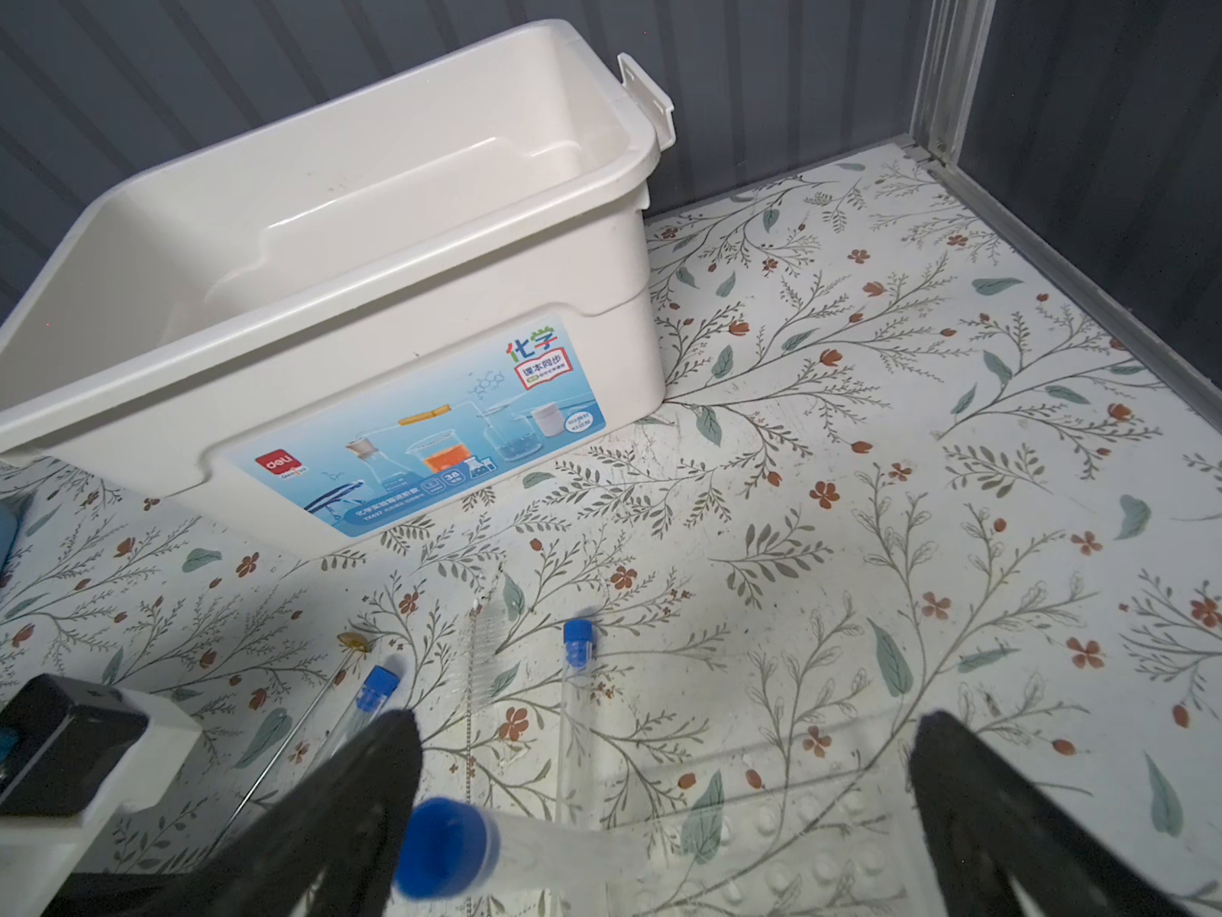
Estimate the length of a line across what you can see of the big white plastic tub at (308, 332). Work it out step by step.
Actual size ≈ 26.1 cm
Edges: (258, 130), (408, 518)
Apparent size = √((408 - 258)² + (518 - 130)²) = 416 px
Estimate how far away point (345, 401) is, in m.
0.26
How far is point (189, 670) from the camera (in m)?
0.33
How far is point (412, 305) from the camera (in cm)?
23.1
